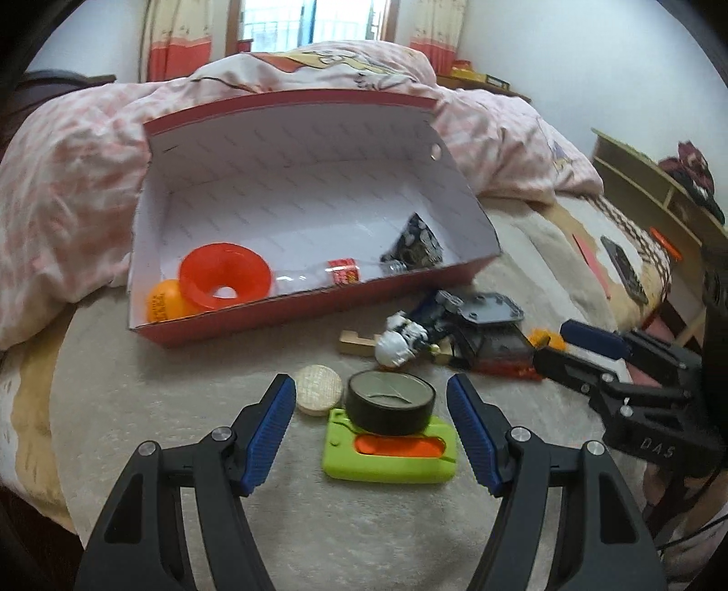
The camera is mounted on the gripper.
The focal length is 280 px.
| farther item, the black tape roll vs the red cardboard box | The red cardboard box |
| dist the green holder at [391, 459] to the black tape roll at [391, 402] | 3.2 cm |
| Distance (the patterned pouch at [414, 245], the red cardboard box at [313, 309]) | 9.0 cm |
